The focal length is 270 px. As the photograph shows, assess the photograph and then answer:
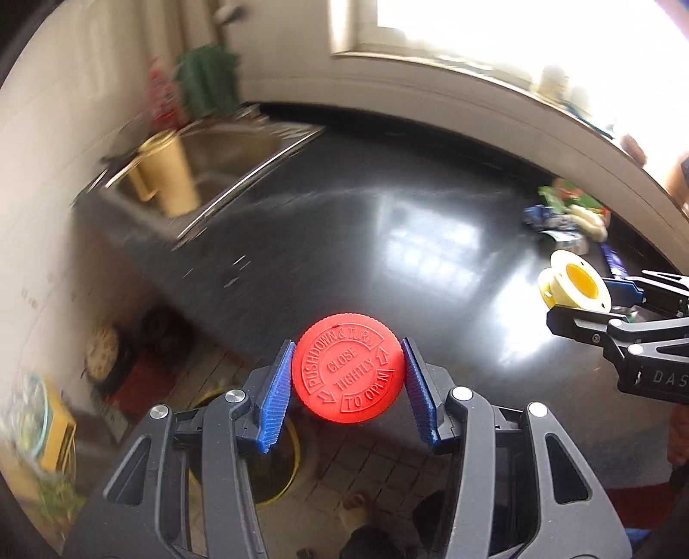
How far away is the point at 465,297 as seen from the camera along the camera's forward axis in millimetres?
257

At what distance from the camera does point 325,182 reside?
37.8 cm

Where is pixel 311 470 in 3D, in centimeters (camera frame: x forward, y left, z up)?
(71.9, 11.4, -64.8)

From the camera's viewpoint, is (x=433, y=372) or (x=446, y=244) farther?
(x=446, y=244)

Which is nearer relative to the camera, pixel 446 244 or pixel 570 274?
pixel 570 274

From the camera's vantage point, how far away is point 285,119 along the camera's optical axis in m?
0.54

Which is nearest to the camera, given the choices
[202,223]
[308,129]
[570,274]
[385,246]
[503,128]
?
[570,274]

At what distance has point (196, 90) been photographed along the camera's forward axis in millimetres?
394

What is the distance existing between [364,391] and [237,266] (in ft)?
0.76

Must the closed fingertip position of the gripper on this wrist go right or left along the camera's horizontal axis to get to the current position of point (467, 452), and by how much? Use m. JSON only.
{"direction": "right", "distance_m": 0.030}

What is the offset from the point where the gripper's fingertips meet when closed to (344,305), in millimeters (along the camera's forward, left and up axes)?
(123, 0, 10)

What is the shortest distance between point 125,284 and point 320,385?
1.09m

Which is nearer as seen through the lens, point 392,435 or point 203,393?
point 392,435

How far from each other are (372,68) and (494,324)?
1.675 ft

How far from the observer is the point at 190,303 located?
25.5cm

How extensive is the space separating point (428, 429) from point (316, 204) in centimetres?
32.0

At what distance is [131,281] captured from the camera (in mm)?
803

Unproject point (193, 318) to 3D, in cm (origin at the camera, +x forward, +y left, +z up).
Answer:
(24.5, 16.1, -4.1)

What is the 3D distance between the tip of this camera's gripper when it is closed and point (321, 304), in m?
0.13

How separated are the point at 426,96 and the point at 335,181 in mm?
273

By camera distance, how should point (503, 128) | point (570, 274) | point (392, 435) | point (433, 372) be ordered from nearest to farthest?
1. point (433, 372)
2. point (570, 274)
3. point (392, 435)
4. point (503, 128)

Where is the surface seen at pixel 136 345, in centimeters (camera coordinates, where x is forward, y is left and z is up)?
(72.0, 76.3, -24.4)

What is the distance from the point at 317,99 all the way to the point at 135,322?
3.593 ft

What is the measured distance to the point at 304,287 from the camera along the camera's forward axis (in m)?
0.27

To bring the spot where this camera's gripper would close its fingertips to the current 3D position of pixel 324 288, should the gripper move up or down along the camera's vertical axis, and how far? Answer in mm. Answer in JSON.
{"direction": "up", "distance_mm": 26}

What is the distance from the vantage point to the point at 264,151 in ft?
1.73

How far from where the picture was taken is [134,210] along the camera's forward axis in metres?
0.36
